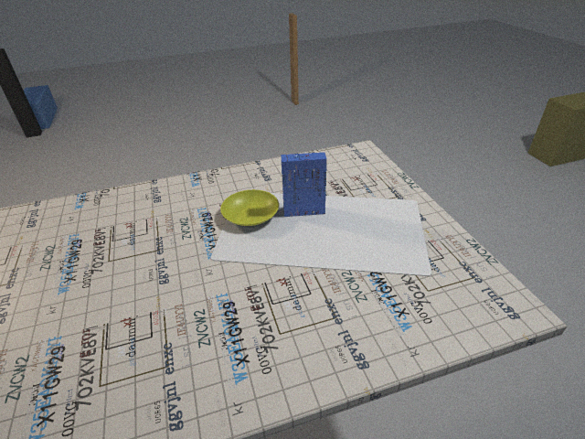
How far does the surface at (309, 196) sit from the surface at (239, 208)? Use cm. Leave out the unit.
17.6
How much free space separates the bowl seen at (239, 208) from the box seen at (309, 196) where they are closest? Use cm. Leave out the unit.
1.0
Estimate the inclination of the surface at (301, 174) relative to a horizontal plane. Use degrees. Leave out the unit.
90
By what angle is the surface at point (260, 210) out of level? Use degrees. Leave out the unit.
1
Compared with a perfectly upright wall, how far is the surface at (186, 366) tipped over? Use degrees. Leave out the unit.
90
